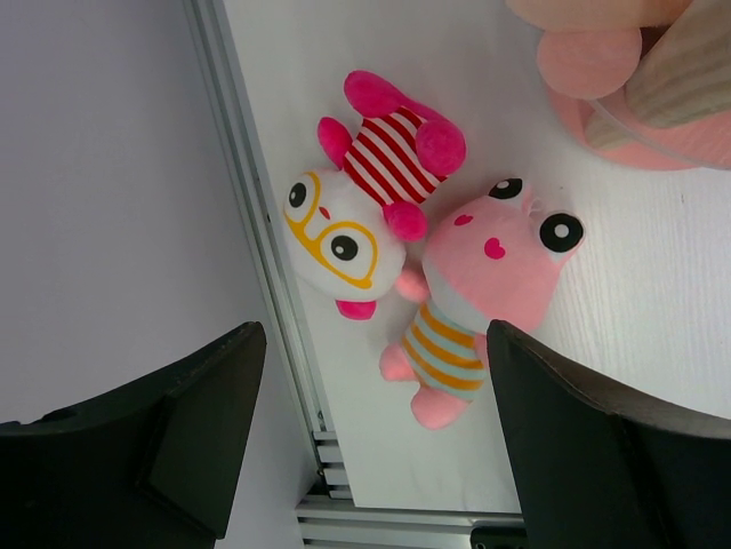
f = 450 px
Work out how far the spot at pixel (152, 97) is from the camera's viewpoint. 43 cm
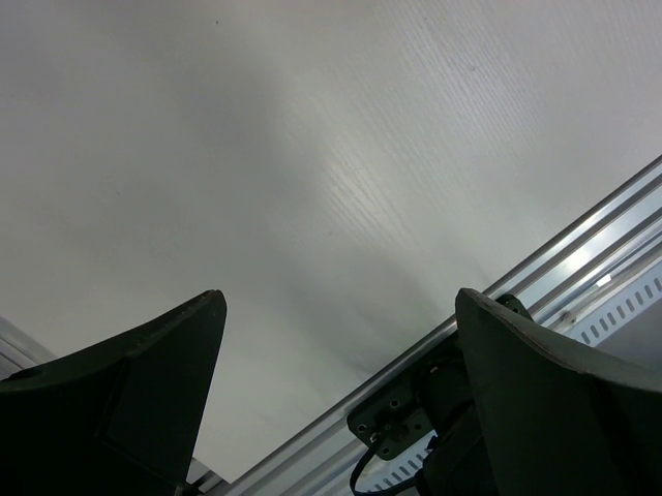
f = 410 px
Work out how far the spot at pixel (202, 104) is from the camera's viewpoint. 28 cm
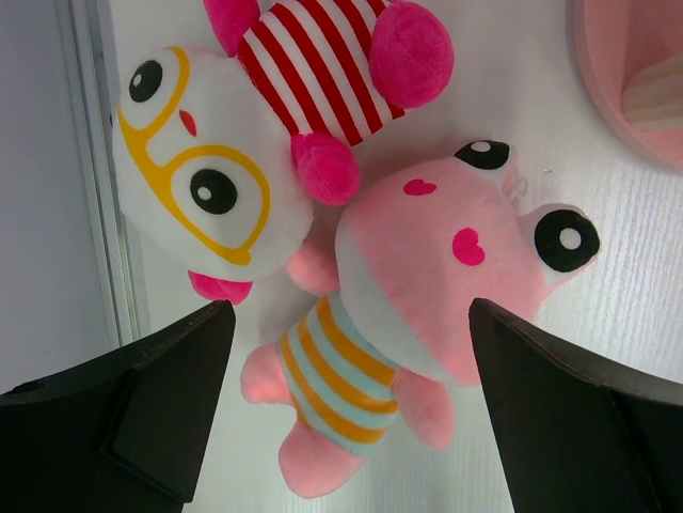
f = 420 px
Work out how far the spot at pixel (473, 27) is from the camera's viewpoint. 22 cm
